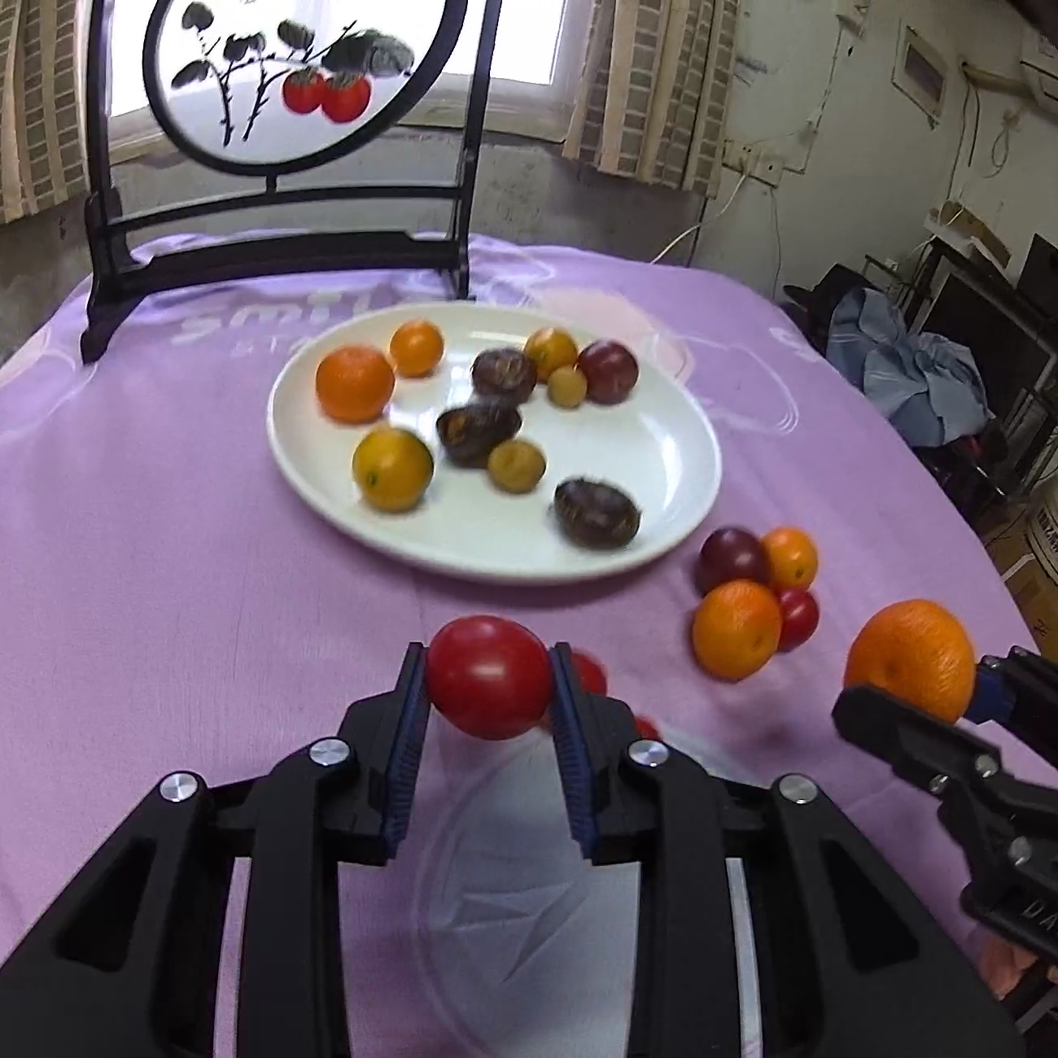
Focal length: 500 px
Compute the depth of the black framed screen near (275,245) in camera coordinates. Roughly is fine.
The black framed screen near (275,245) sits about 0.37 meters away.
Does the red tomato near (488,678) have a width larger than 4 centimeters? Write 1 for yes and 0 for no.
0
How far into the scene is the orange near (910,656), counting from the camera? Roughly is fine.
0.09 meters, roughly.
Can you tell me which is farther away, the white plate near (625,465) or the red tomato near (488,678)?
The white plate is further.
